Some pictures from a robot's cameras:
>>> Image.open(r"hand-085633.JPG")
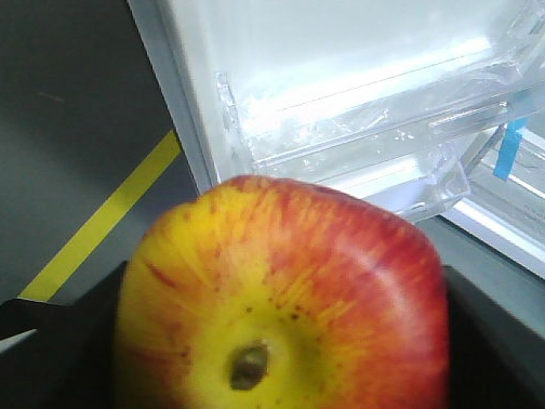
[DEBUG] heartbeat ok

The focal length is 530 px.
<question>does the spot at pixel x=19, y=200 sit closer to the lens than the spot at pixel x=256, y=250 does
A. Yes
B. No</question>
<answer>B.</answer>
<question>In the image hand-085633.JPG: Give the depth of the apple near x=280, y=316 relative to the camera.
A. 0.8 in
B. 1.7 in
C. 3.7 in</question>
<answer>C.</answer>
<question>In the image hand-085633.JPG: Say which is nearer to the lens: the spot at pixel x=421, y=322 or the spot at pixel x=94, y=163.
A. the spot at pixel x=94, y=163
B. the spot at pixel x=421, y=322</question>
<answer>B.</answer>
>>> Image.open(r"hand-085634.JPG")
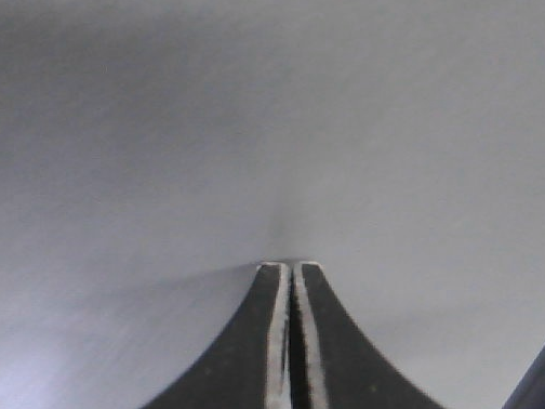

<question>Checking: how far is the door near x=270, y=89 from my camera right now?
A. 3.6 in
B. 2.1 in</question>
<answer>A.</answer>
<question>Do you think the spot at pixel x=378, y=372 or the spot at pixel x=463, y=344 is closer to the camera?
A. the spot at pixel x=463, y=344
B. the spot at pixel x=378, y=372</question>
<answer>B.</answer>
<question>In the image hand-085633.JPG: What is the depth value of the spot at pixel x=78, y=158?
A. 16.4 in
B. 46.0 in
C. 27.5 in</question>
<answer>B.</answer>
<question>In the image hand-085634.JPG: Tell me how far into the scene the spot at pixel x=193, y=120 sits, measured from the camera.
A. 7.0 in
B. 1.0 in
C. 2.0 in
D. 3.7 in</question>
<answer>D.</answer>
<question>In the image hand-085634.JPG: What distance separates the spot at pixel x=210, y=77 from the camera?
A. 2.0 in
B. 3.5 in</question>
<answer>B.</answer>
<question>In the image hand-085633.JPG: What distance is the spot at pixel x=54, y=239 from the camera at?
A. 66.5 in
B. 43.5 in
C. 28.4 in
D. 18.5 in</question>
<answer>B.</answer>
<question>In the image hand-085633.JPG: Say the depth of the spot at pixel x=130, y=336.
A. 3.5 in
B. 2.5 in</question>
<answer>A.</answer>
